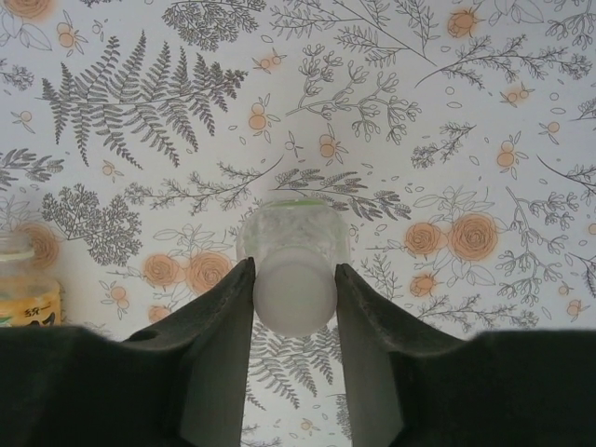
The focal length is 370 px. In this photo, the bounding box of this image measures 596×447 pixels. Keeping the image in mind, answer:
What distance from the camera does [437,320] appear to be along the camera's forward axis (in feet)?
1.00

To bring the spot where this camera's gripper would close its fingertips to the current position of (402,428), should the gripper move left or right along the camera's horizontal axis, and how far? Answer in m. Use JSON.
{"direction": "right", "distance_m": 0.019}

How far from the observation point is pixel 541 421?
0.03m

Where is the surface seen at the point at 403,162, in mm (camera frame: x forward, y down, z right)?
(285, -46, 81)

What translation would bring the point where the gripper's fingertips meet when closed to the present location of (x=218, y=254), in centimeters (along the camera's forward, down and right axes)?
(15.0, 0.7, -6.5)

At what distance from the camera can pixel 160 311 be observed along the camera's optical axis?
308 mm

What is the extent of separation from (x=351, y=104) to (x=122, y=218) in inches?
8.00

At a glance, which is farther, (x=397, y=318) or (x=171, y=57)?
(x=171, y=57)

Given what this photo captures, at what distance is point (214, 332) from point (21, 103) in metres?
0.31

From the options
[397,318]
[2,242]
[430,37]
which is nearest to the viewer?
[397,318]

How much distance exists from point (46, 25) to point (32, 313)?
0.700 ft

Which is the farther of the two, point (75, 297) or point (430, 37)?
point (75, 297)

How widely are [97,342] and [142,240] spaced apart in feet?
0.92

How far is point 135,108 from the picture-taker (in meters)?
0.28

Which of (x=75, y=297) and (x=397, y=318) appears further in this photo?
(x=75, y=297)

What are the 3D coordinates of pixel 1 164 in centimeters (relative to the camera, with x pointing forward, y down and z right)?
(28.9, -4.6, -23.8)

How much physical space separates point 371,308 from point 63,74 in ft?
0.99

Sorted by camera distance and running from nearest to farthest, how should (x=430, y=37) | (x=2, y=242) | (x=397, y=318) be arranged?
(x=397, y=318), (x=430, y=37), (x=2, y=242)

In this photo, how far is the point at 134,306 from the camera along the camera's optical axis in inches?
12.10

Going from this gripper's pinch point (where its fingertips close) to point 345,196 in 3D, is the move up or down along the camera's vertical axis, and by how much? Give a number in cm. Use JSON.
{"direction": "up", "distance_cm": 4.0}

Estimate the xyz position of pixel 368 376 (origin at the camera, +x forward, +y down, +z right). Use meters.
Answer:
(0.079, 0.033, 0.015)

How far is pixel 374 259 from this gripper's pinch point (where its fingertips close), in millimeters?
162

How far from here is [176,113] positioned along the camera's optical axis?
0.923 feet

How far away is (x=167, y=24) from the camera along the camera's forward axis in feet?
0.89

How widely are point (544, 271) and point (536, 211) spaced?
51 mm

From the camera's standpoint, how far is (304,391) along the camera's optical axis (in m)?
0.32

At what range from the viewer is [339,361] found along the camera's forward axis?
313 millimetres
